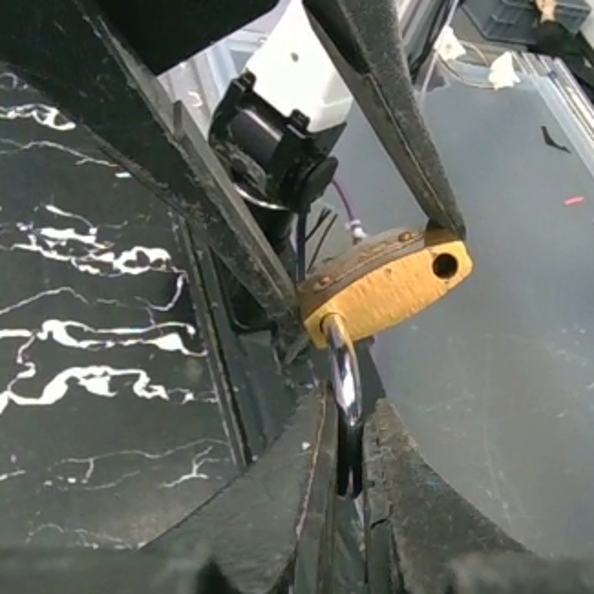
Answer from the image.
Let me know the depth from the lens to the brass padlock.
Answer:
Somewhere near 162 millimeters.
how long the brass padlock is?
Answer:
I'd put the brass padlock at 36 millimeters.
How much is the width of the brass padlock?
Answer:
roughly 20 millimeters
